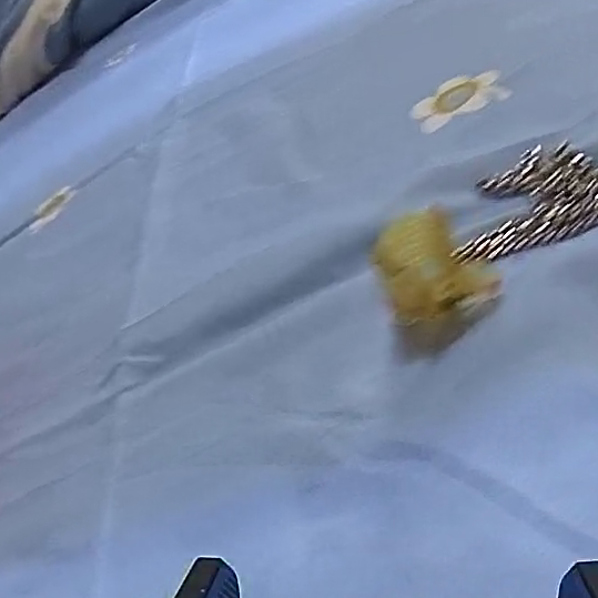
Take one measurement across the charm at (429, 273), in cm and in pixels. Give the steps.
Real size ≈ 4.0 cm
Edge pixels: (391, 221), (462, 319)
Size in pixels = √((462 - 391)² + (319 - 221)²) = 121 px
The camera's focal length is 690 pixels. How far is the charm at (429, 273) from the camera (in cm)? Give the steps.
Depth = focal length · real size / size in pixels = 690 · 4.0 / 121 = 22.8 cm
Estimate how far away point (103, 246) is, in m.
0.38
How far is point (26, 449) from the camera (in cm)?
29.4
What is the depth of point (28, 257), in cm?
42.9
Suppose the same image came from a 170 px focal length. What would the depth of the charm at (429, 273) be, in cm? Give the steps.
Depth = focal length · real size / size in pixels = 170 · 4.0 / 121 = 5.6 cm
